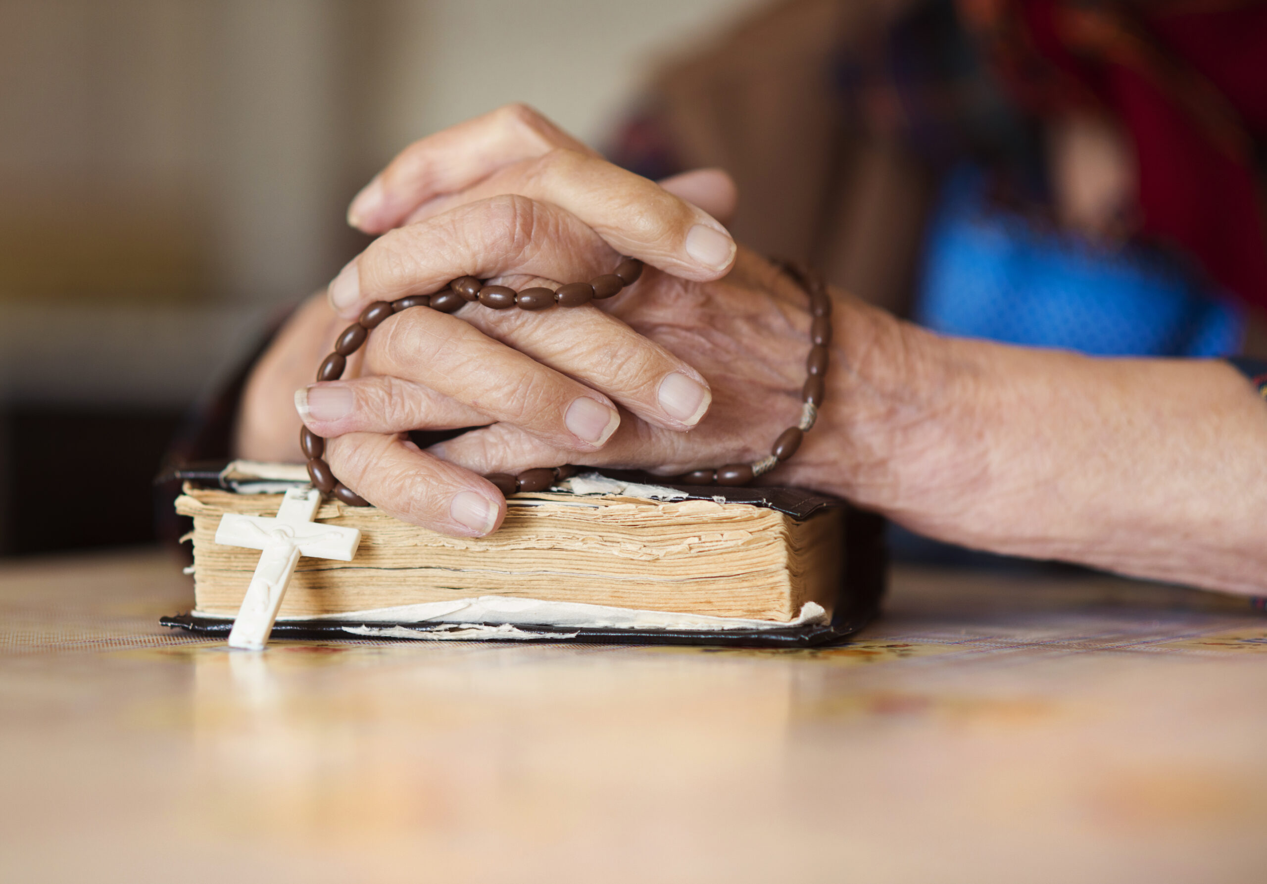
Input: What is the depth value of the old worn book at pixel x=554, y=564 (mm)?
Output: 374 millimeters
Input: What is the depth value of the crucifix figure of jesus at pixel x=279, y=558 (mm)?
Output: 367 millimeters
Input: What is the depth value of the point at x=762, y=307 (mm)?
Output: 425 millimeters
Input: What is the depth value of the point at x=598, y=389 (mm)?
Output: 387 millimeters
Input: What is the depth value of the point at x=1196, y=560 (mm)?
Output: 442 millimeters
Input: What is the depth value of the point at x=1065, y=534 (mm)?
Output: 438 millimeters
